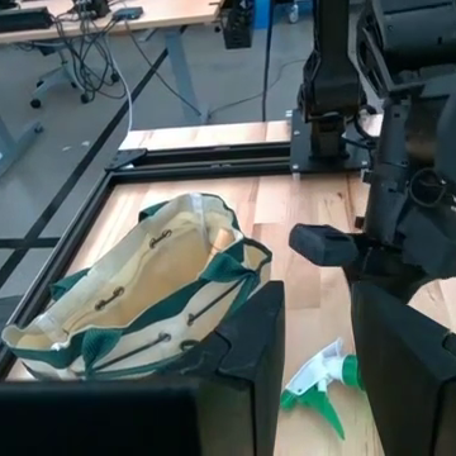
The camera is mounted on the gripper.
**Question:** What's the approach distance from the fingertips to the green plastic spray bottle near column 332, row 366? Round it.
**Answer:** Still 0.23 meters.

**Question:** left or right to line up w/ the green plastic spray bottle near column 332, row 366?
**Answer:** Should be right.

